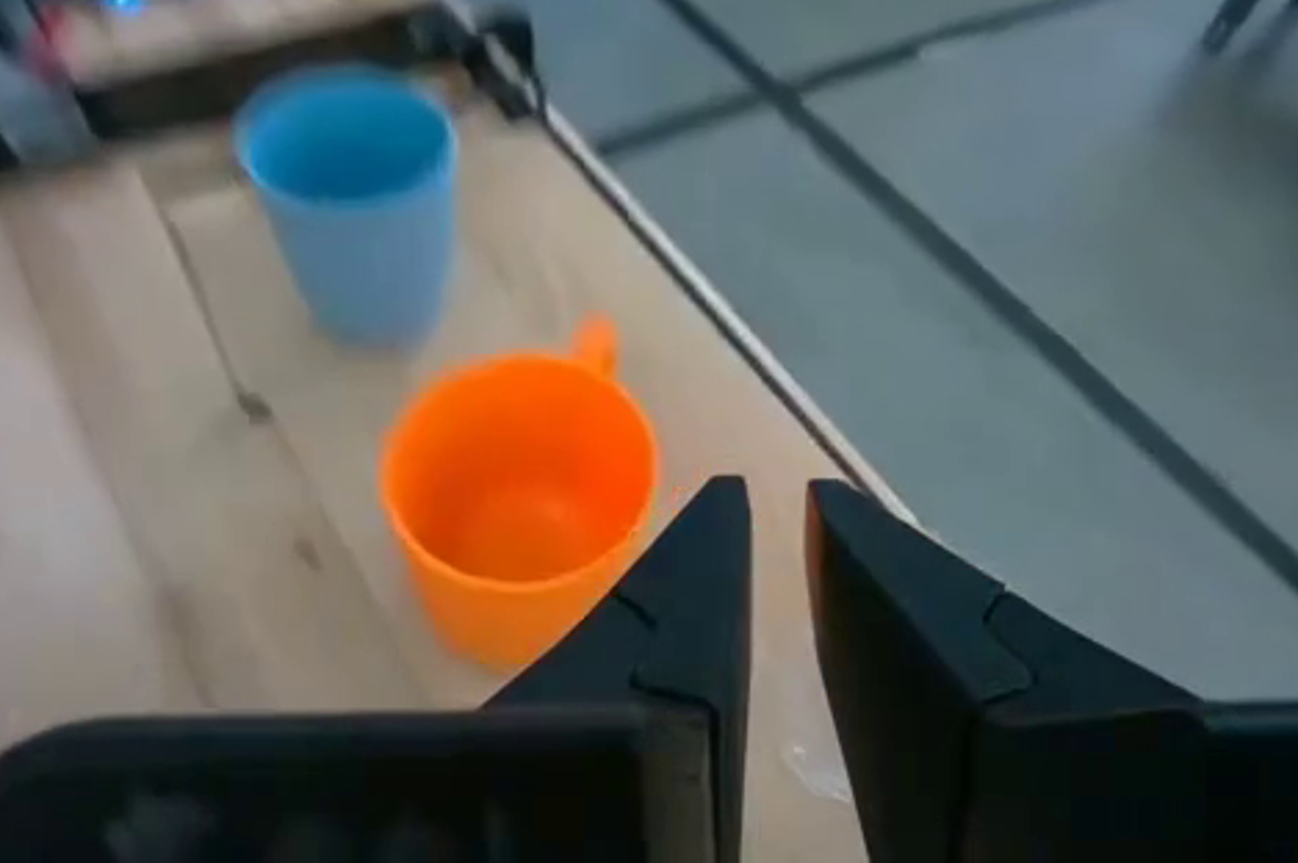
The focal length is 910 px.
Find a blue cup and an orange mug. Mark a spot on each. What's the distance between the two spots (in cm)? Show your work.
Blue cup: pixel (344, 134), depth ≈ 37.2 cm
Orange mug: pixel (516, 474), depth ≈ 34.6 cm
Offset in the image plane ≈ 15.8 cm
Depth offset = 37.2 - 34.6 = 2.6 cm
Distance = sqrt(offset in the image plane^2 + depth offset^2) = sqrt(15.8^2 + 2.6^2) = 16.0 cm
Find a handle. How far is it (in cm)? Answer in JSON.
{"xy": [596, 336], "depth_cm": 33.5}
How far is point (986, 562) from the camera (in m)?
1.540
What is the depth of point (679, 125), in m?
2.162
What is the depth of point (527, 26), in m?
0.781
